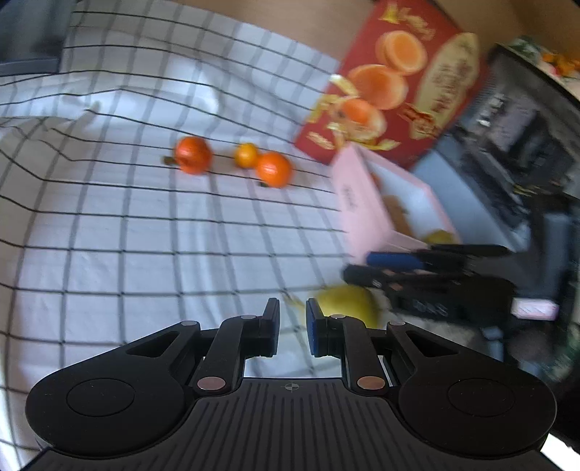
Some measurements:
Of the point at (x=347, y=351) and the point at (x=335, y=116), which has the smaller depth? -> The point at (x=347, y=351)
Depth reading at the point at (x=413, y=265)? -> 235 millimeters
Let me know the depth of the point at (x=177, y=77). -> 289 millimeters
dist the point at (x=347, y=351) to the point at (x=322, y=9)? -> 460 millimeters
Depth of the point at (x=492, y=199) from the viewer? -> 494 millimeters
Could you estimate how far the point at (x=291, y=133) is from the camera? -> 435 millimeters
